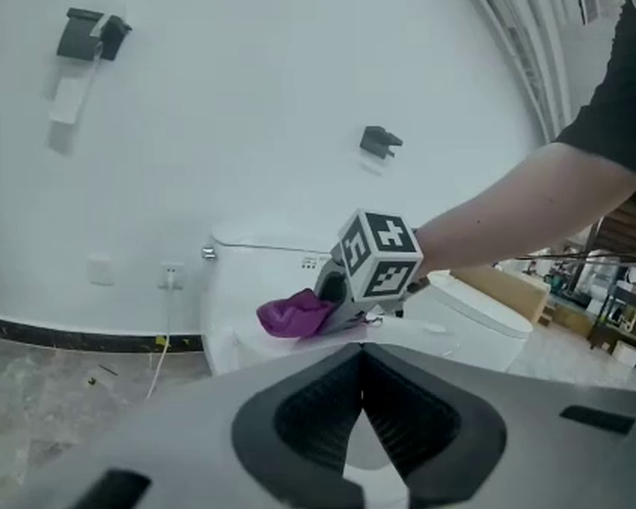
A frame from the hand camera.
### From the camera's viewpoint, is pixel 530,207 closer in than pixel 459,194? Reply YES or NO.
YES.

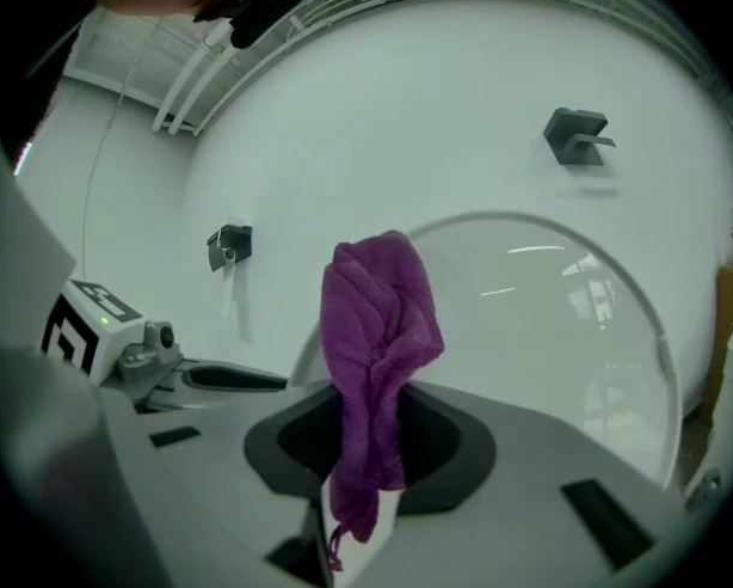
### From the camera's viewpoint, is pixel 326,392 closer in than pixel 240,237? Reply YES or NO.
YES.

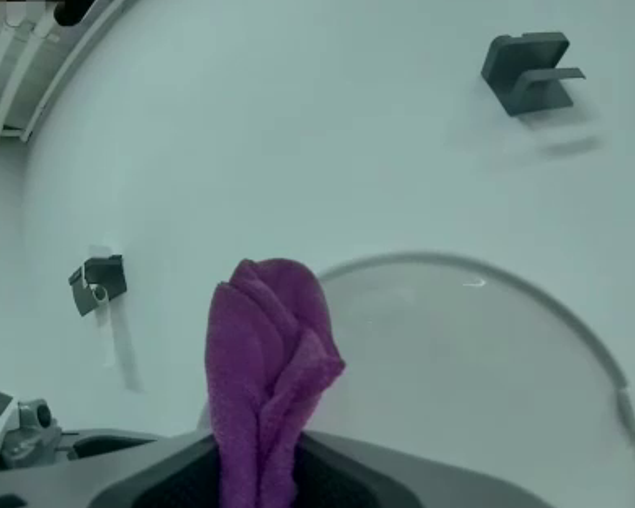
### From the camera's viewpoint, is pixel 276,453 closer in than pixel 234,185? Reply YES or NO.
YES.

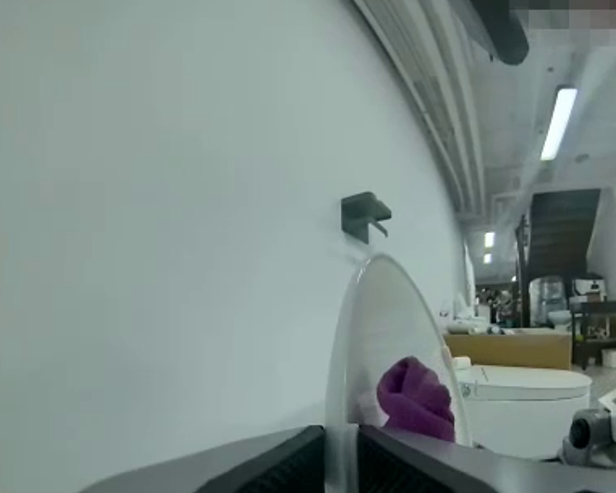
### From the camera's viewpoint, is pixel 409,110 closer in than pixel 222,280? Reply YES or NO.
NO.

